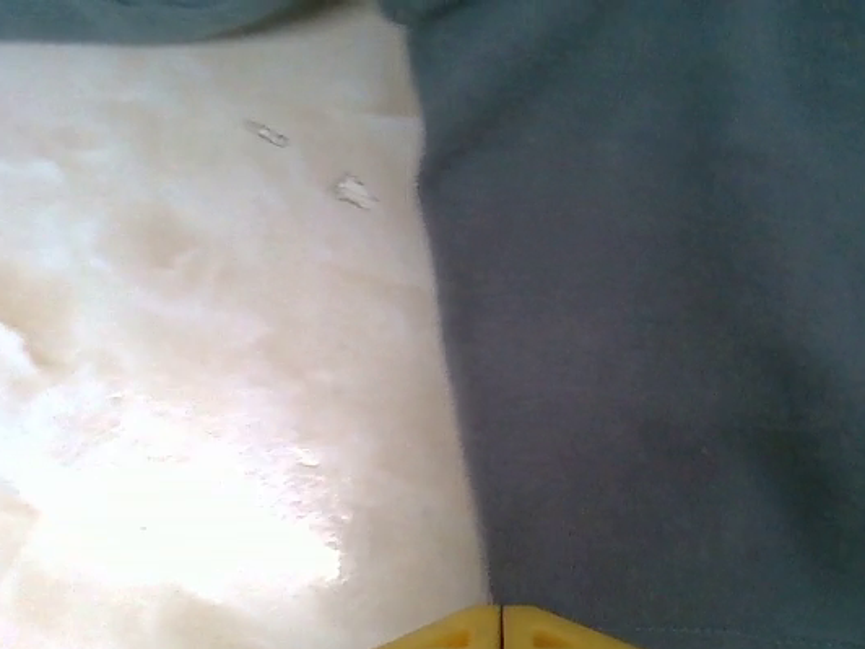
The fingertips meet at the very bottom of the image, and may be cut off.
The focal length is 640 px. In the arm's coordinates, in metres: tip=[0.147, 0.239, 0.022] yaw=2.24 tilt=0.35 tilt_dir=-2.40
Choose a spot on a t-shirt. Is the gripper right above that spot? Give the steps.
T-shirt: at (722, 223)
Going straight down, the gripper lands at: (503, 597)
Error right in the picture: about 0.035 m
Error up in the picture: about 0.062 m
Picture right, in the arm's axes = (cos(yaw), sin(yaw)) = (cos(2.24), sin(2.24)) = (-0.620, 0.784)
Picture up, in the arm's axes = (-sin(yaw), cos(yaw)) = (-0.784, -0.620)
Move = error right * picture right + error up * picture up = 0.035 * (-0.620, 0.784) + 0.062 * (-0.784, -0.620) = (-0.070, -0.011) m
Goal = tip + move = (0.147, 0.239) + (-0.070, -0.011) = (0.077, 0.228) m
Length of the move = sqrt((-0.070)^2 + (-0.011)^2) = 0.071 m
Lined up (within 0.02 m)? 0.071 >= 0.02, so no
